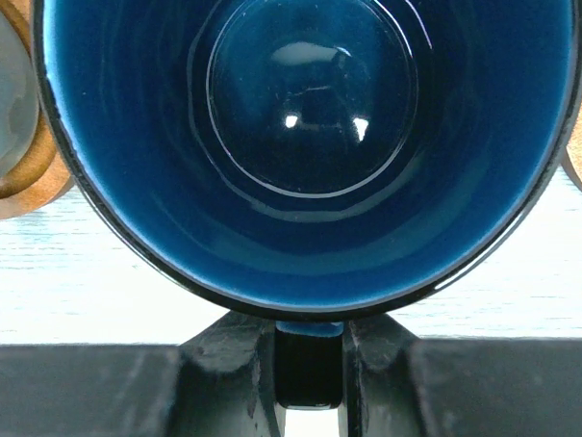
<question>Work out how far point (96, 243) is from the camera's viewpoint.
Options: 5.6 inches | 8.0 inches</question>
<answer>8.0 inches</answer>
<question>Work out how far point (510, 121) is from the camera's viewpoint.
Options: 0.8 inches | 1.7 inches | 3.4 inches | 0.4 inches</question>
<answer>3.4 inches</answer>
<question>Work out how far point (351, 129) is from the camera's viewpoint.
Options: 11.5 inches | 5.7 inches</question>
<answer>5.7 inches</answer>
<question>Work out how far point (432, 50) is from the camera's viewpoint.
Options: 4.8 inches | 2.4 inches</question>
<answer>4.8 inches</answer>
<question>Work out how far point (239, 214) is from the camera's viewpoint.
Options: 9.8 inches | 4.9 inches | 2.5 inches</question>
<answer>4.9 inches</answer>
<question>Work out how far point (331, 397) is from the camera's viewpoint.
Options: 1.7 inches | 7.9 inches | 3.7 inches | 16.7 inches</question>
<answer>3.7 inches</answer>
